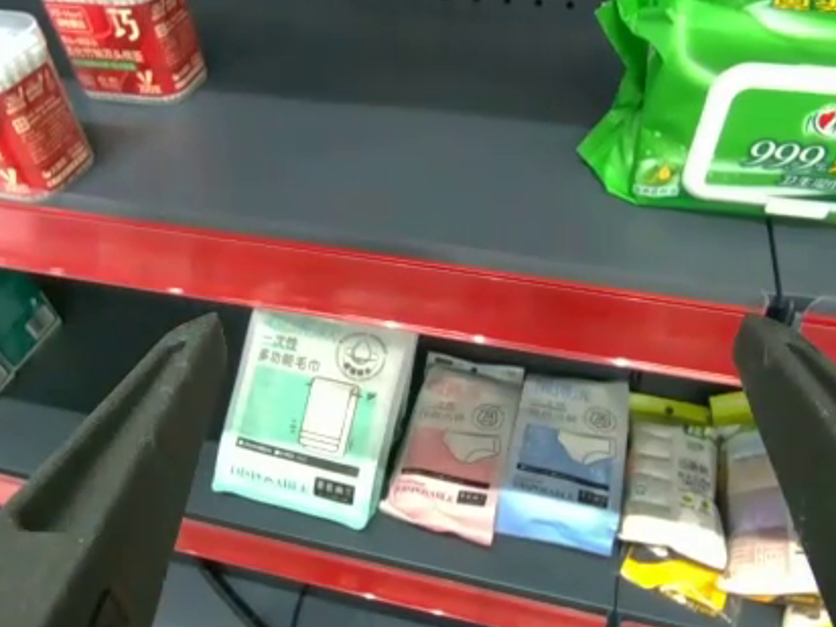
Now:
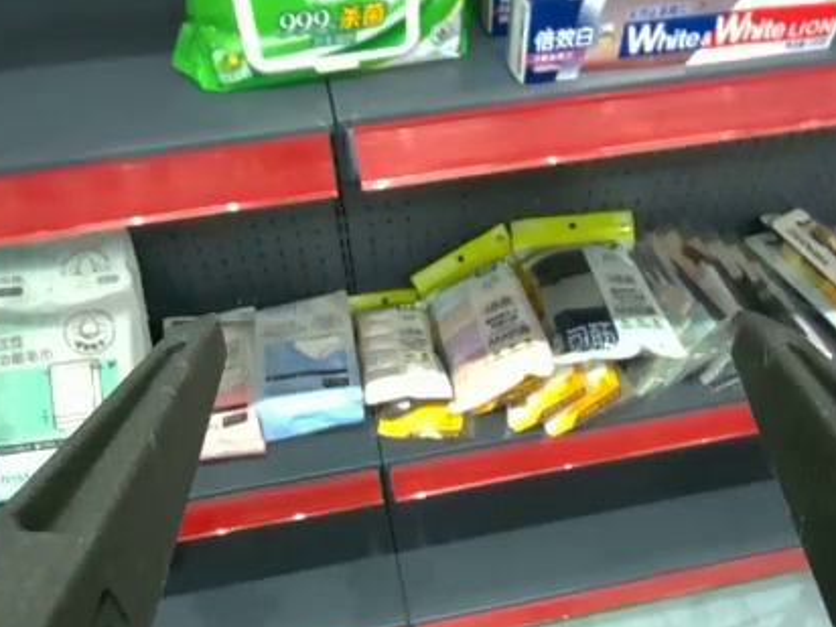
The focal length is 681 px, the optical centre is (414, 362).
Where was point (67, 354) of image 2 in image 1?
[333, 372]
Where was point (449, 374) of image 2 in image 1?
[728, 540]
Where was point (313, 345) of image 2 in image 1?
[578, 444]
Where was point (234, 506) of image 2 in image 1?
[443, 590]
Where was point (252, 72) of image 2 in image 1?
[681, 192]
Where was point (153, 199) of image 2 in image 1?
[514, 323]
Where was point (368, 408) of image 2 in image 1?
[617, 541]
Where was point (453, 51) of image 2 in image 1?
out of view
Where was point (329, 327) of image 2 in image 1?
[602, 427]
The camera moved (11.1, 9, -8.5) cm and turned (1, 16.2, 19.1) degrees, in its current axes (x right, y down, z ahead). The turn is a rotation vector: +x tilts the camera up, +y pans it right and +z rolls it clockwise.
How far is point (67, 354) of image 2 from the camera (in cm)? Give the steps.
Same point in image 1: (333, 372)
Lens distortion: small
Without the rotation = (333, 372) rotated by (-1, -16.2, -19.1) degrees = (140, 447)
Parallax in y = 447 − 354 = 93 px
Pixels from centre = 447 − 362 = 85 px
Depth = (focal length × move down − pixels from centre × move ahead) / parallax = (681 × 9 − 85 × (-8.5)) / 93 = (6129 − (-722.5)) / 93 = 6851.5 / 93 = 73.7 cm
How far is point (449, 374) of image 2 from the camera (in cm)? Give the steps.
Same point in image 1: (728, 540)
Lens distortion: small
Without the rotation = (728, 540) rotated by (-1, -16.2, -19.1) degrees = (558, 463)
Parallax in x = 558 − 449 = 109 px
Pixels from centre = 558 − 414 = 144 px
Depth = (focal length × move right − pixels from centre × move ahead) / parallax = (681 × 11.1 − 144 × (-8.5)) / 109 = (7559.1 − (-1224)) / 109 = 8783.1 / 109 = 80.6 cm
